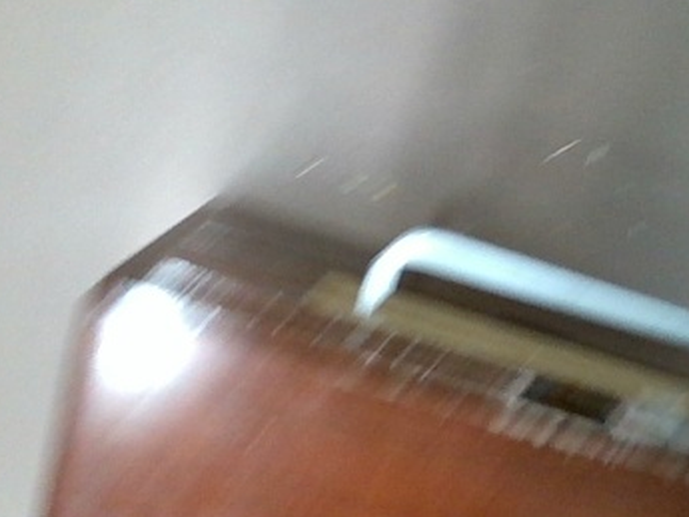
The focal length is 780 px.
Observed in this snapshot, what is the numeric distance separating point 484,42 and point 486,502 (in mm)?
270

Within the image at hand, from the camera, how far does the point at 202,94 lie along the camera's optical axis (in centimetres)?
44.3

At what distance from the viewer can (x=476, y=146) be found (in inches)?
17.61

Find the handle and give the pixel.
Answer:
(558, 302)

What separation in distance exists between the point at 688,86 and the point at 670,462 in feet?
0.847

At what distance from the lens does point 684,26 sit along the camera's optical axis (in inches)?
17.10

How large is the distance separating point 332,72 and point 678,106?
0.197 metres

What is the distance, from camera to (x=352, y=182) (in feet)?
1.480

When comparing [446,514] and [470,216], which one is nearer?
[446,514]

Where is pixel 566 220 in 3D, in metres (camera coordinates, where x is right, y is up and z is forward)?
(0.130, 0.022, 0.455)

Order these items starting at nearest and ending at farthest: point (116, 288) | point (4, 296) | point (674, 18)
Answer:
1. point (116, 288)
2. point (674, 18)
3. point (4, 296)

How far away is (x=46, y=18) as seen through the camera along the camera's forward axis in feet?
1.433

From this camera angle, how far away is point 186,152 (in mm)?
449

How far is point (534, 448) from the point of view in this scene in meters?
0.258

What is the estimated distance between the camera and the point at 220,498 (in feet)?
0.862

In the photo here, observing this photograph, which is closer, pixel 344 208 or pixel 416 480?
pixel 416 480

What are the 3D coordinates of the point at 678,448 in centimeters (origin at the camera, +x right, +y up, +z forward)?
(11.8, -6.7, 26.6)

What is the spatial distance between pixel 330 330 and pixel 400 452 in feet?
0.160
